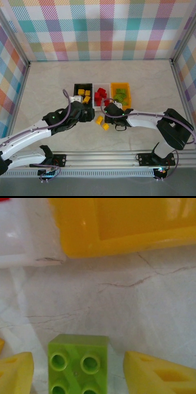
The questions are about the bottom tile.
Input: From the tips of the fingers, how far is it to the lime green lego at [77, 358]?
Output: 12 mm
